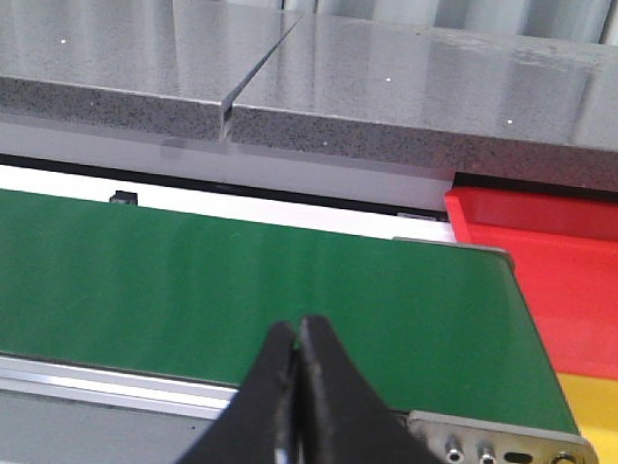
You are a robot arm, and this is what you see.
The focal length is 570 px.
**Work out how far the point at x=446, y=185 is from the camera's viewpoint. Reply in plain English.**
The point at x=446, y=185 is at a depth of 55.2 cm.

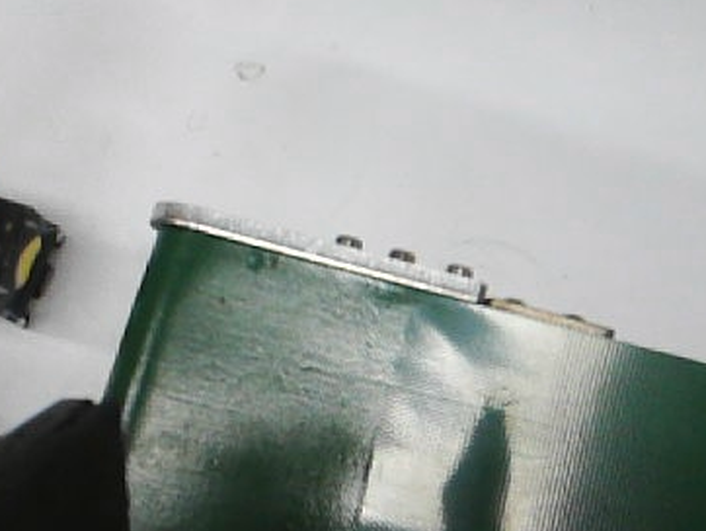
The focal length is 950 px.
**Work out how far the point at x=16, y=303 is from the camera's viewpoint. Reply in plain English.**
The point at x=16, y=303 is at a depth of 26.6 cm.

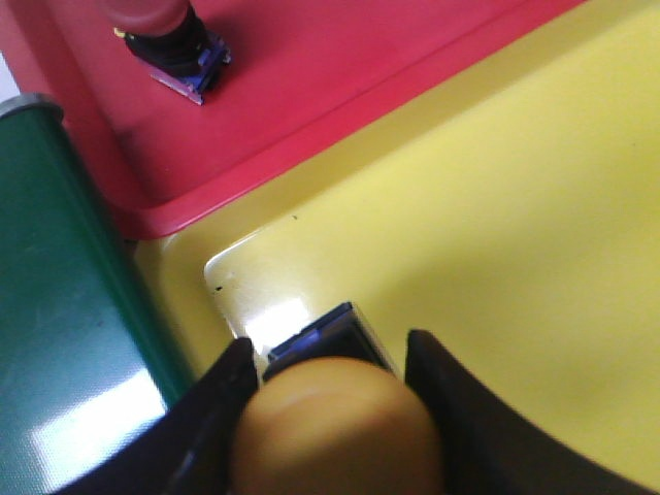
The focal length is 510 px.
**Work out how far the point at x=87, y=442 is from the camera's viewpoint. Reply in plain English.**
The point at x=87, y=442 is at a depth of 17.8 cm.

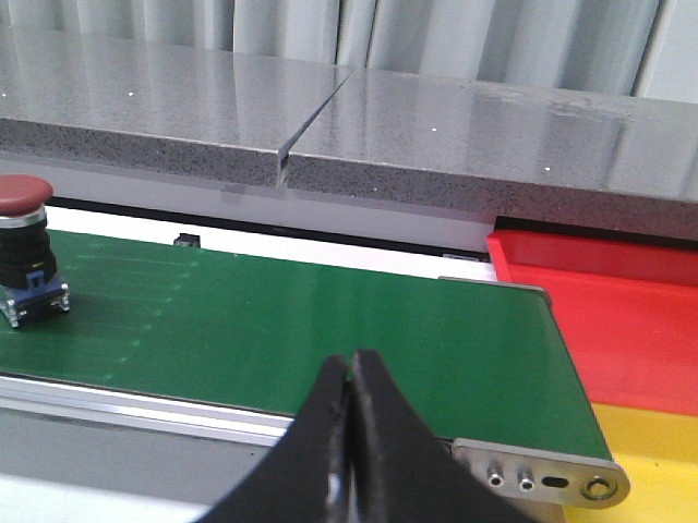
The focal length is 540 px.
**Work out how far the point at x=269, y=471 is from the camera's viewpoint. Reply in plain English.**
The point at x=269, y=471 is at a depth of 7.1 cm.

